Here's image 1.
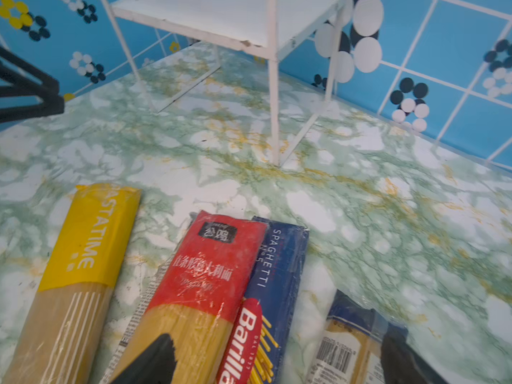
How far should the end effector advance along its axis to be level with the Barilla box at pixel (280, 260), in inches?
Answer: 6
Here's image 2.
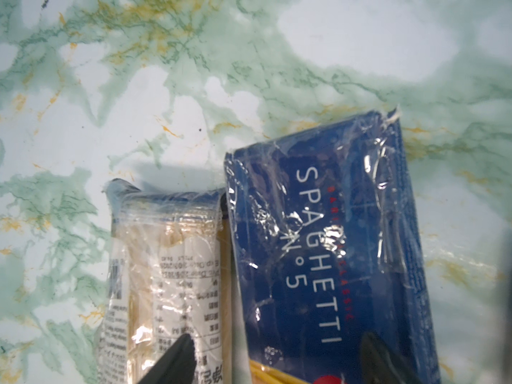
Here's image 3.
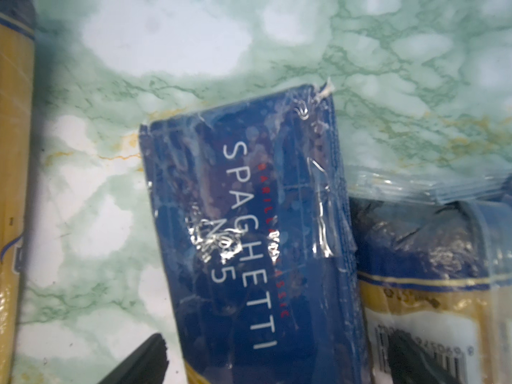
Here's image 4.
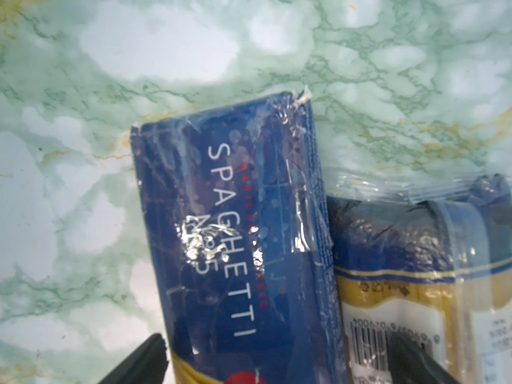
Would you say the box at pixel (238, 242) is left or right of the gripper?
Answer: left
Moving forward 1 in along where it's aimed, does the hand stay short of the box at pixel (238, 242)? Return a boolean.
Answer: False
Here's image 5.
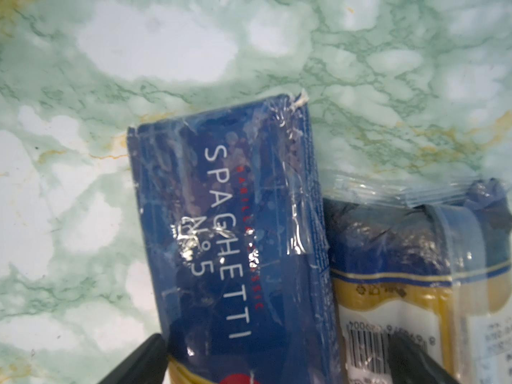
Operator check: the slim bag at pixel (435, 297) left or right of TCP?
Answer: right
